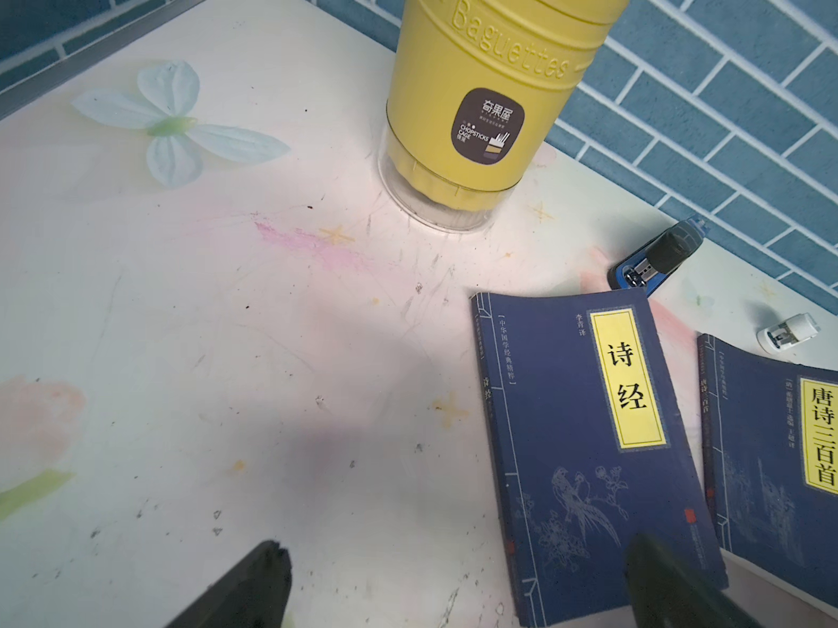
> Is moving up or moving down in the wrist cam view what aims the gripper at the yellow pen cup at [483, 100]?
Up.
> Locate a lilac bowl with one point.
Not found.
